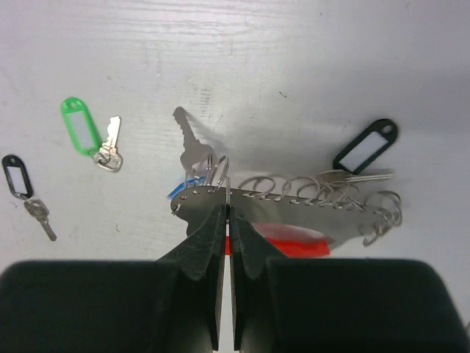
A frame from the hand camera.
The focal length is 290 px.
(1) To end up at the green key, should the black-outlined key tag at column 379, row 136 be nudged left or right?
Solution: left
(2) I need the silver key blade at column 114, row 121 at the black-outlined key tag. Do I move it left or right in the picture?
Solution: right
